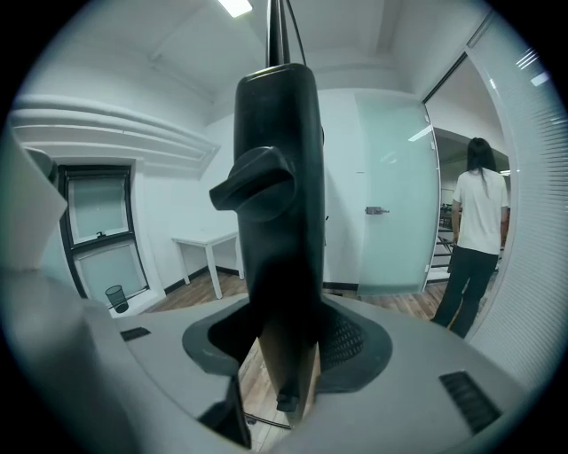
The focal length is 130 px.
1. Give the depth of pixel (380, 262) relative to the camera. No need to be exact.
136 centimeters
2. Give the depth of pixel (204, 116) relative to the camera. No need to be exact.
173 centimeters
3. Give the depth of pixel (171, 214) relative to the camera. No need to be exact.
157 centimeters
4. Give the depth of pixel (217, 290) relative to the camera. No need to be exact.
145 centimeters
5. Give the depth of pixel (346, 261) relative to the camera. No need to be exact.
150 centimeters
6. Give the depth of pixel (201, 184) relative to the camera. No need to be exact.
197 centimeters
